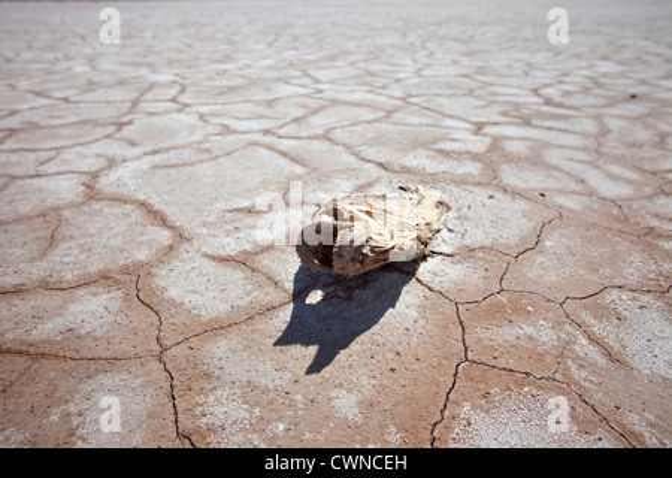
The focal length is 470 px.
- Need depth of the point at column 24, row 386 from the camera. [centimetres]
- 35.3cm
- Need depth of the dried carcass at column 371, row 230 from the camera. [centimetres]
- 41.6cm
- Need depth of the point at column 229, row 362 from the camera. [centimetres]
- 37.4cm
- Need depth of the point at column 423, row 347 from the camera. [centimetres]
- 38.6cm
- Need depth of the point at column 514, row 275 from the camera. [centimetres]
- 46.0cm
